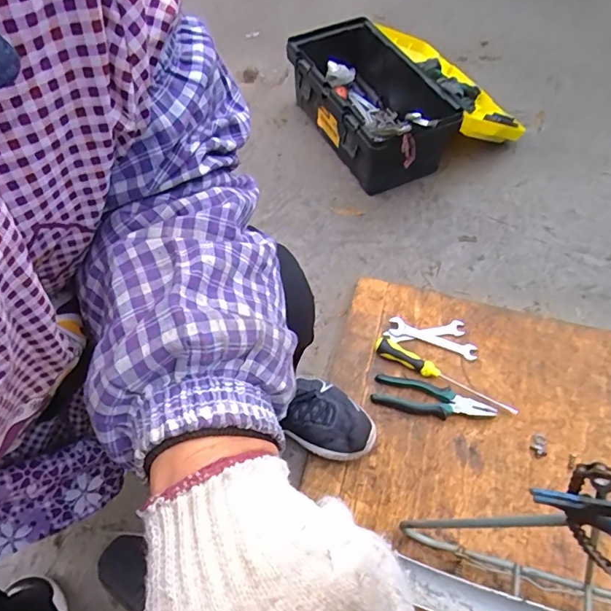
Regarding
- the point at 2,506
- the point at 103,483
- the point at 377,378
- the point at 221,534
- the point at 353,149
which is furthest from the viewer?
the point at 353,149

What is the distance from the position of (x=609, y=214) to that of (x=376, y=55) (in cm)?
65.2

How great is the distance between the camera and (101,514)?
0.726 metres

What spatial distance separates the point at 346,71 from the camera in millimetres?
1201

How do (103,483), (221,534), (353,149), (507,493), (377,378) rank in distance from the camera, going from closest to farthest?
1. (221,534)
2. (103,483)
3. (507,493)
4. (377,378)
5. (353,149)

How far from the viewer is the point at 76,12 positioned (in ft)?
0.567

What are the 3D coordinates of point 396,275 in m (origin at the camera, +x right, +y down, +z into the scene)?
(0.186, -0.061, 0.950)

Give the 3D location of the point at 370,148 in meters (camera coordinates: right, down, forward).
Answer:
(0.131, -0.320, 0.941)

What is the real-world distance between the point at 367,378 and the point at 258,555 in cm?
65.4

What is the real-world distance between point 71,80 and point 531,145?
1.221 m

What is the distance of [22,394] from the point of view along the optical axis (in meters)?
0.252

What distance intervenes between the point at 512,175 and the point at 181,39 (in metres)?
1.047

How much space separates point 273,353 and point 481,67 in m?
1.419

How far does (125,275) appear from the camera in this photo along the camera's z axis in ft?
0.758

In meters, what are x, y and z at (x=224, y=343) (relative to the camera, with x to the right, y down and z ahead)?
(-0.036, 0.017, 0.205)

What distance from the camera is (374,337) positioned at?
0.848 m

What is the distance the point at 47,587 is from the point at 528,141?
1335 mm

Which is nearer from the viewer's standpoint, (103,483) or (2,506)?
(2,506)

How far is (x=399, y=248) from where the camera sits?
0.990 m

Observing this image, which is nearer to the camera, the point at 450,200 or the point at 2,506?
the point at 2,506

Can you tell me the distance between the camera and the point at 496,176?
1.124 meters

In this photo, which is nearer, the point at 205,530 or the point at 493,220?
the point at 205,530

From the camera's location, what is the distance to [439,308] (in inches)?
34.80
